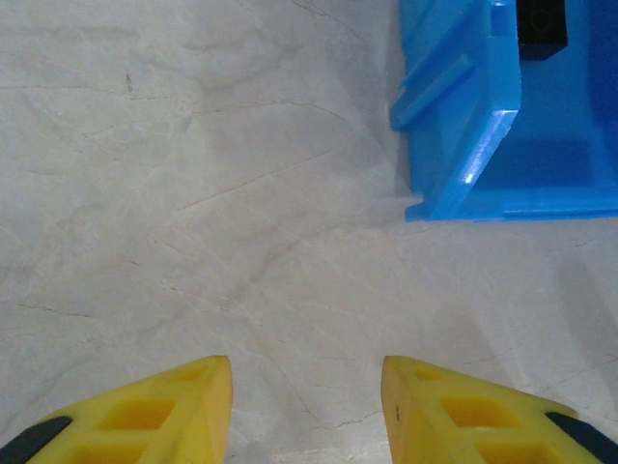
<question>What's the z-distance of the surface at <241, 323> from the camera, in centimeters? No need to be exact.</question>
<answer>23 cm</answer>
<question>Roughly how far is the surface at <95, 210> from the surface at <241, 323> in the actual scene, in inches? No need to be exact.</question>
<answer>4 in</answer>
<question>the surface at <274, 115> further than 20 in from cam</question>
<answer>no</answer>
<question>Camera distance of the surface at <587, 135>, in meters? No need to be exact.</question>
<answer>0.25 m</answer>
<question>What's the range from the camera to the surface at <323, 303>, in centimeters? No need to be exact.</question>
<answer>23 cm</answer>
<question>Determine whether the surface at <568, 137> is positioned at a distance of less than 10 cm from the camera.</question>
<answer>no</answer>
